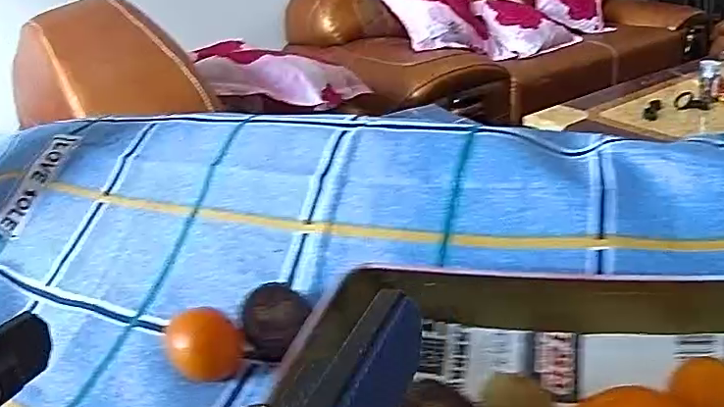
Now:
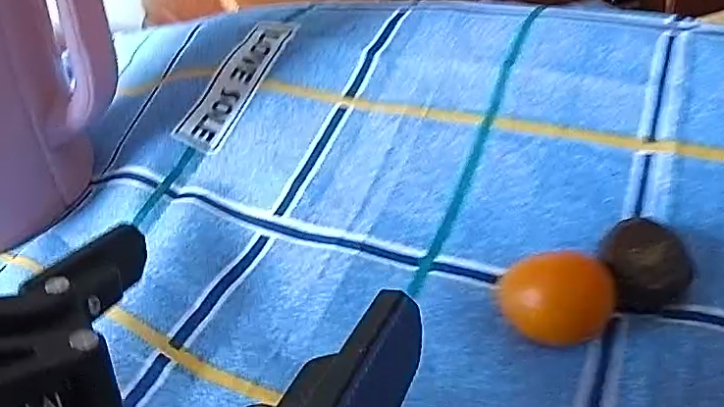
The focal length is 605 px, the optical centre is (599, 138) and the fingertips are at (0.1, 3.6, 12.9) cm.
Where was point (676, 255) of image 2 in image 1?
[298, 313]
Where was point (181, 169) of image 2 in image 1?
out of view
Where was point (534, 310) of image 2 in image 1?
[183, 353]
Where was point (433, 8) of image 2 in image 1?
[180, 120]
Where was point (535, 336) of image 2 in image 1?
[185, 374]
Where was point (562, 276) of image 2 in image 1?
[203, 327]
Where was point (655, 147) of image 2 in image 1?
[311, 227]
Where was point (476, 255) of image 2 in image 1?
[168, 315]
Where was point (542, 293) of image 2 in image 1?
[188, 341]
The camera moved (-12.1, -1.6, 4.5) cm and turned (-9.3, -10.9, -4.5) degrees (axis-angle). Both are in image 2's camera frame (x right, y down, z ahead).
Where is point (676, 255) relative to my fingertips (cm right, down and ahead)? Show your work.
In image 1: (298, 313)
Lens distortion: too large to triangulate
Depth ≈ 22.4 cm
Right of the camera = (x - centre x) · depth / focal length = (676 - 599) · 22.4 / 605 = 2.9 cm
Down from the camera = (y - centre y) · depth / focal length = (255 - 138) · 22.4 / 605 = 4.3 cm
From the fingertips = (right, down, depth) - fingertips = (2.9, 4.3, 22.4) - (0.1, 3.6, 12.9) = (2.8, 0.7, 9.5) cm
Between the fingers? no
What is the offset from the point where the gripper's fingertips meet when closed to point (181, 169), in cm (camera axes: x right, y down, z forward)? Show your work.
In image 1: out of view, so can't triangulate
Depth ≈ 25.7 cm
Right of the camera ≈ -21.5 cm
Down from the camera ≈ 1.6 cm
From the fingertips = (right, down, depth) - fingertips = (-21.5, 1.6, 25.7) - (0.1, 3.6, 12.9) = (-21.6, -2.0, 12.8) cm
Between the fingers? no
